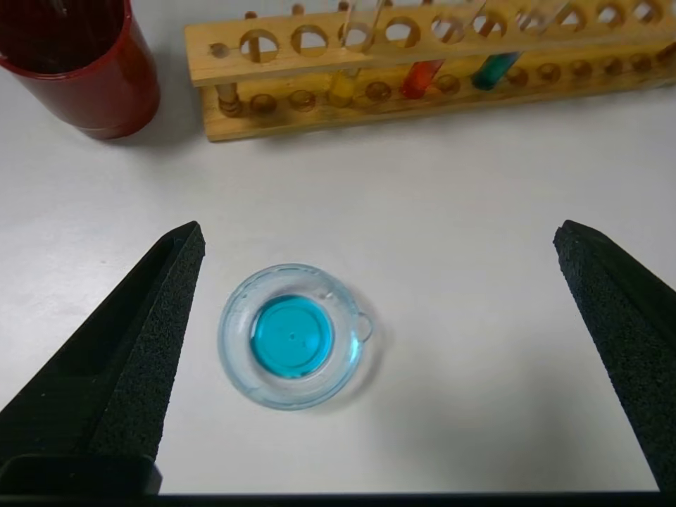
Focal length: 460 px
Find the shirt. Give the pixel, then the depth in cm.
no shirt visible
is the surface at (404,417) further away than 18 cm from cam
yes
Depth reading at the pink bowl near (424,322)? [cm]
not in this picture
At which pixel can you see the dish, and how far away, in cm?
(291,337), 32.1 cm
